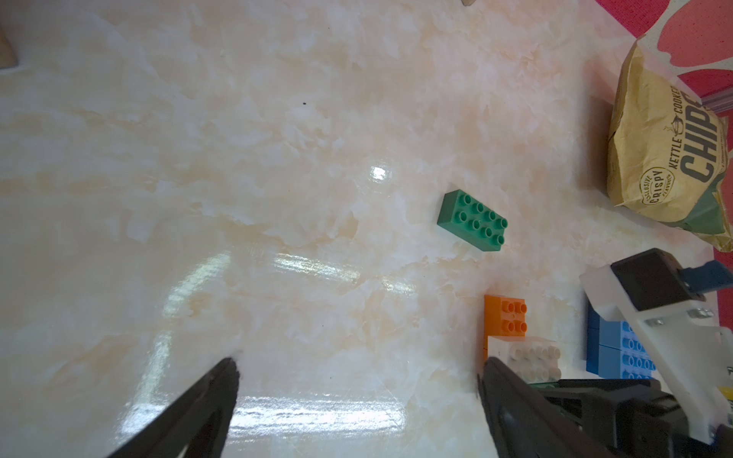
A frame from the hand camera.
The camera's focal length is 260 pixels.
1. hmm, the green brick at (467, 218)... left of my hand or right?
right
2. What left-right shift would put the TCP in line with the orange brick at (505, 310)? Use cm. Count left as positive.
-13.4
3. The orange brick at (505, 310): how far in front of the fingers, along the direction the hand points? Use cm.
11.7
4. Along the gripper's forward direction, how far do the fingertips have left to the green brick at (467, 218)? Use cm.
14.5
